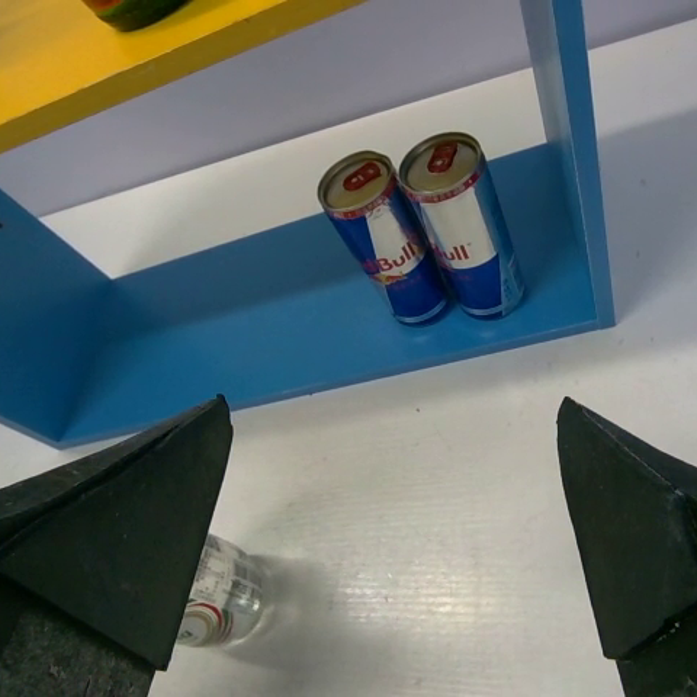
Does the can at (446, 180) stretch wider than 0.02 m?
yes
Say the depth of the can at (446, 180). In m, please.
0.332
